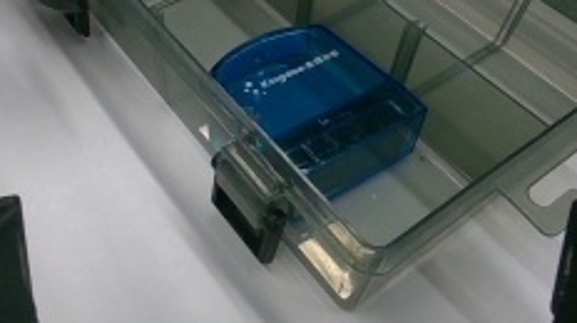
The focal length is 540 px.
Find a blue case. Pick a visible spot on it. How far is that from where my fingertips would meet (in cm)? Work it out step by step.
Where the fingertips would meet: at (287, 214), depth ≈ 11.2 cm
Blue case: at (332, 108), depth ≈ 16.6 cm
Forward = object depth - fingertip depth = 16.6 - 11.2 = 5.4 cm
Right of the fingertips ≈ 1.8 cm
Down from the fingertips ≈ -3.0 cm
Distance = √(forward² + right² + down²) = √(5.4² + 1.8² + (-3.0)²) = 6.4 cm
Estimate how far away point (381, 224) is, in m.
0.169
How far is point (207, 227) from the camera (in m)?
0.169
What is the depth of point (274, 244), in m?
0.151
